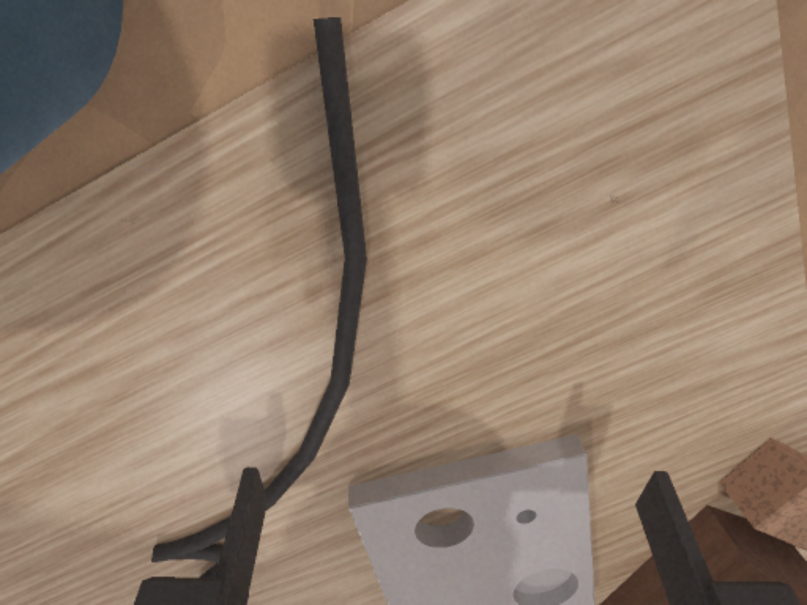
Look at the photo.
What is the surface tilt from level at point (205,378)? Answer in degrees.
0
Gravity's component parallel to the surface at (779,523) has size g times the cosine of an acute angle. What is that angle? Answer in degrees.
88
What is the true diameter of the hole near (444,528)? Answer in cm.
1.9
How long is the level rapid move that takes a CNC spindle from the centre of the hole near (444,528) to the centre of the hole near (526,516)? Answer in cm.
2.6
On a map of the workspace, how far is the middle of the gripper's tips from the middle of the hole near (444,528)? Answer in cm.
5.5
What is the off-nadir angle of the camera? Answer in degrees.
30
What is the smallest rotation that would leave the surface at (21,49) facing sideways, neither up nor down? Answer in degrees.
6
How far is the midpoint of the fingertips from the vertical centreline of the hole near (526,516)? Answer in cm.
6.1
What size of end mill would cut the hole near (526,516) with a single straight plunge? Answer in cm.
0.7
